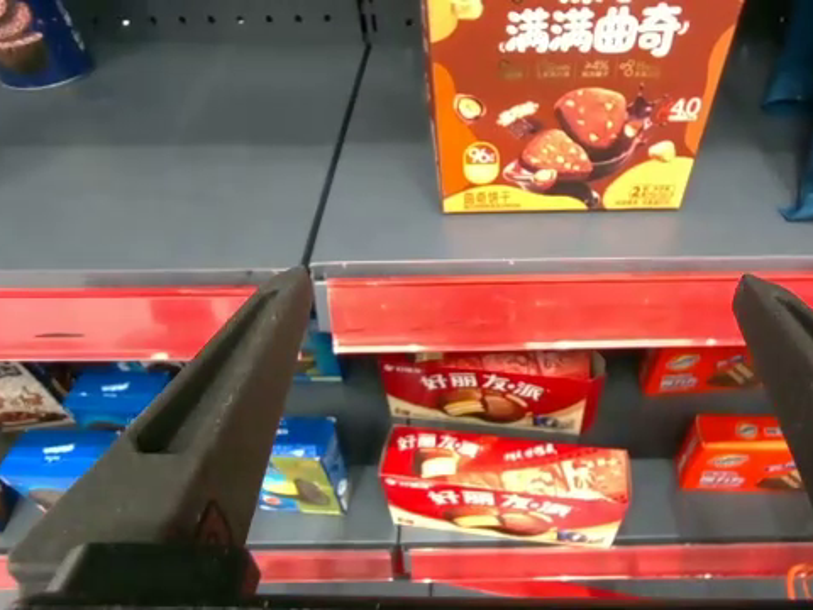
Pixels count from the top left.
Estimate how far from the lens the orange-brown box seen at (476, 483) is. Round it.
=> Along the camera's viewing axis, the orange-brown box seen at (476, 483) is 52cm out.
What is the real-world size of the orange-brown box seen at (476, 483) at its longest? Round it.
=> From one end to the other, the orange-brown box seen at (476, 483) is roughly 23cm.
